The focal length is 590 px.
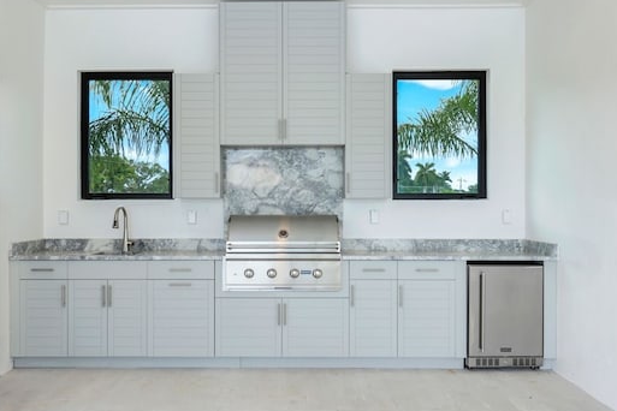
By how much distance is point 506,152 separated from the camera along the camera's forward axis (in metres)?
4.79

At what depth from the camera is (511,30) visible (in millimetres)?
4812

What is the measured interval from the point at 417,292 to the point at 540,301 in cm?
86

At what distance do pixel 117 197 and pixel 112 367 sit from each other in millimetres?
1318

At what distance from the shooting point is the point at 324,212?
15.6 ft

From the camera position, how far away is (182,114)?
4.46m

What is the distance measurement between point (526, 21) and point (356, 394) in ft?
10.5

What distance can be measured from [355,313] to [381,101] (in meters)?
1.59

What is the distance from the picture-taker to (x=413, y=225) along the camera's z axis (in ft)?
15.7

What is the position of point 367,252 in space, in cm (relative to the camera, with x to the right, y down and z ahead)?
(45, 36, 456)

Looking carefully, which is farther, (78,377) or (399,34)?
(399,34)

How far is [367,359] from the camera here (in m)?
4.29

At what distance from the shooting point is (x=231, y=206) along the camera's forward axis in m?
4.72

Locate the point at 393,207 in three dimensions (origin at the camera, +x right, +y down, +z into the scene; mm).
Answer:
(681, 15, 4766)

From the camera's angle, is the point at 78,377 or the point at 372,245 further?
the point at 372,245

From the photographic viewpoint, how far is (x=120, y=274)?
13.8 feet

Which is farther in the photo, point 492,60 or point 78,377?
point 492,60

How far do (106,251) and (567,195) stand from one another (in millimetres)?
3416

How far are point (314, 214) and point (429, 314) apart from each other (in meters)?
1.17

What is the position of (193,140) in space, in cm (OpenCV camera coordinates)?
(-88, -50, 448)

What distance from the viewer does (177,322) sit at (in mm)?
4204
